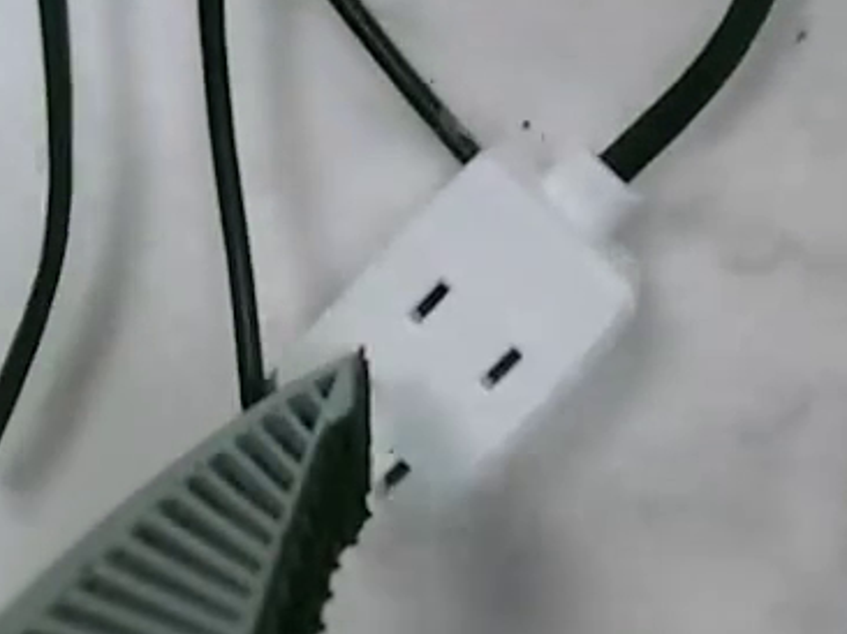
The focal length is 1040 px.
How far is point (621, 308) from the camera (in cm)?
12.7
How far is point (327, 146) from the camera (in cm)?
14.9
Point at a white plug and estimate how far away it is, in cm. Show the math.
Pixel: (494, 304)
Opposite edges: (398, 238), (553, 394)
Size in pixels = √((553 - 398)² + (394 - 238)²) = 220 px
Physical size ≈ 2.8 cm
Depth = focal length × physical size / size in pixels = 1040 × 2.8 / 220 = 13.2 cm
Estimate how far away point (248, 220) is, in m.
0.155
